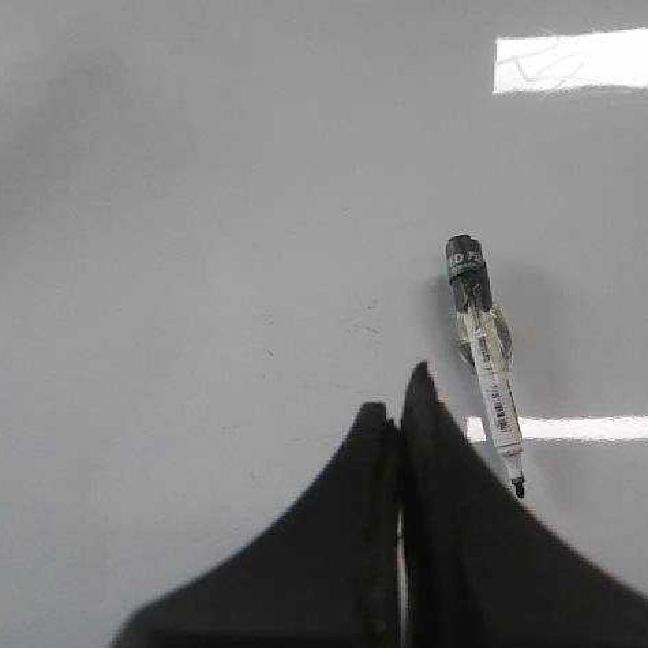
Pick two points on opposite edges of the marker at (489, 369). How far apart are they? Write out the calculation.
True size: about 13.2 cm
Edge pixels: (463, 235), (513, 486)
Apparent size = sqrt((513 - 463)^2 + (486 - 235)^2) = 256 px
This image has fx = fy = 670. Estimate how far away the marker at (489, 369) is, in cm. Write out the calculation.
Depth = focal length * true size / apparent size = 670 * 13.2 / 256 = 34.5 cm
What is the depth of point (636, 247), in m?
0.383
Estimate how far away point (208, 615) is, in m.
0.054
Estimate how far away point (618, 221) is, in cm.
38.7
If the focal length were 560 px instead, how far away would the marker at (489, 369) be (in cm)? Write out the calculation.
Depth = focal length * true size / apparent size = 560 * 13.2 / 256 = 28.9 cm
